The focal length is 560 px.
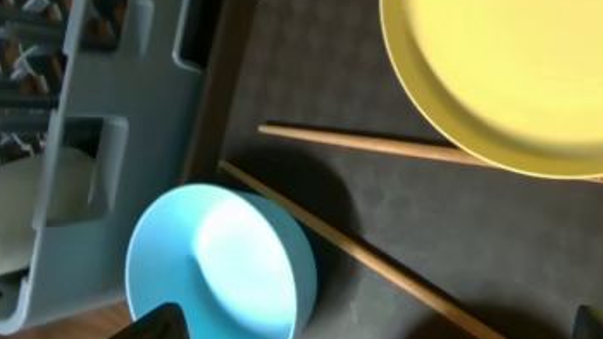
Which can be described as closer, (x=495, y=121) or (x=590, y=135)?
(x=590, y=135)

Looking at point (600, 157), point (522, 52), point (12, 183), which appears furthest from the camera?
point (12, 183)

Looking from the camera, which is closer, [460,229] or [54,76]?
[460,229]

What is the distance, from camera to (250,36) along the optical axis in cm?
35.4

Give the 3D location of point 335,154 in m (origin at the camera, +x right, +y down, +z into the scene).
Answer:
(0.021, -0.009, 0.332)

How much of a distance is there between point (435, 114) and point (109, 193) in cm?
19.5

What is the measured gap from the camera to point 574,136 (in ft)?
0.858

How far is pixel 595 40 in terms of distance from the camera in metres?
0.254

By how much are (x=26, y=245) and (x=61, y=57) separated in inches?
5.98

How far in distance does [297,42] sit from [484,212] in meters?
0.150

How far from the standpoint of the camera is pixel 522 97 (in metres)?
0.273

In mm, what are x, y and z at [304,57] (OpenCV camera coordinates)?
(2, -68, 338)

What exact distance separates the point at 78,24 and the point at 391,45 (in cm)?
15.8

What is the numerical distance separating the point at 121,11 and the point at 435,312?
0.238m

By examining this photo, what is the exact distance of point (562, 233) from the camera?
27.1cm

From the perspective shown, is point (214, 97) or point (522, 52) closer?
point (522, 52)

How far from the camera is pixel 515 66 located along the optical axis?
27.4 centimetres

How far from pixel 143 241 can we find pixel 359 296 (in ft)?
0.439

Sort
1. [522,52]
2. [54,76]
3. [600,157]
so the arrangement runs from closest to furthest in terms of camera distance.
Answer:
[600,157] < [522,52] < [54,76]

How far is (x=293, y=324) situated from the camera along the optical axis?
0.982 ft

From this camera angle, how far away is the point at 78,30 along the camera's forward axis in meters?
0.291

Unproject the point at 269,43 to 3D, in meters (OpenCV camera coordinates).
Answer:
(-0.019, -0.078, 0.348)

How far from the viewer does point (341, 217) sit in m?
0.333
